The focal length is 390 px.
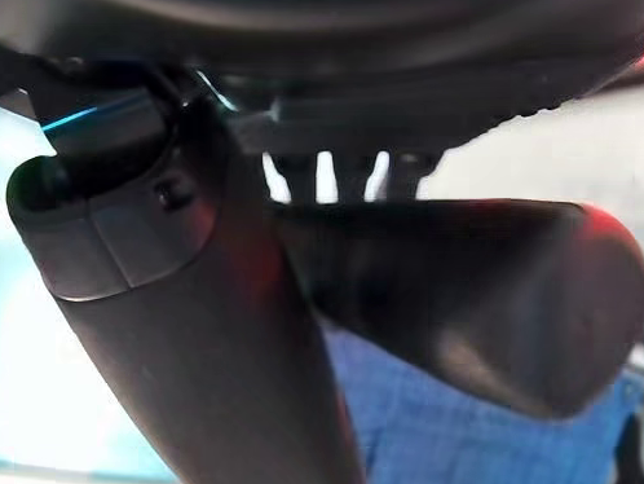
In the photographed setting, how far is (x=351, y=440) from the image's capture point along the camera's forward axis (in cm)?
8.8

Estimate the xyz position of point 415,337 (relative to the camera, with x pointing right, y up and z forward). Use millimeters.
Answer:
(16, -16, 66)

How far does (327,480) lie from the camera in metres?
0.08

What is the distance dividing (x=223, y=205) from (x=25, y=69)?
0.104ft

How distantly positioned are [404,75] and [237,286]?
0.04 metres

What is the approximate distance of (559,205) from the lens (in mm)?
60

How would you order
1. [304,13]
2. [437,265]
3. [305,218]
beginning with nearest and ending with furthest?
[304,13]
[437,265]
[305,218]

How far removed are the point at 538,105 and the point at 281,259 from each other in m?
0.05

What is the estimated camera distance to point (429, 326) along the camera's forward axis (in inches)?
2.50

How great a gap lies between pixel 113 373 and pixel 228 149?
4.3 cm

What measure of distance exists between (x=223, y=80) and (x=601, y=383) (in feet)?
0.24

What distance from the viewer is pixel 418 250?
0.230 ft

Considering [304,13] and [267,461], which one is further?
[267,461]

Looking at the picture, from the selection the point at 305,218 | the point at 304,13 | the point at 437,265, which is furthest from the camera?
the point at 305,218

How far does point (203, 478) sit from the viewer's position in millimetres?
74

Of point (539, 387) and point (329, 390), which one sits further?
point (329, 390)

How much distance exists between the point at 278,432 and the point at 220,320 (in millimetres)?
28

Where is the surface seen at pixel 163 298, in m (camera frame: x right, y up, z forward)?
(-0.025, -0.009, 0.059)

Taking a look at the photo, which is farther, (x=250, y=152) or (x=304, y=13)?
(x=250, y=152)

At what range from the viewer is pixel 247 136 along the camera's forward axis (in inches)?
2.92

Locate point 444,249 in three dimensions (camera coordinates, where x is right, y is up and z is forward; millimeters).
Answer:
(20, -1, 67)

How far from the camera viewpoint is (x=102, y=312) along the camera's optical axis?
0.192ft

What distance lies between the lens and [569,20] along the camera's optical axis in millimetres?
49
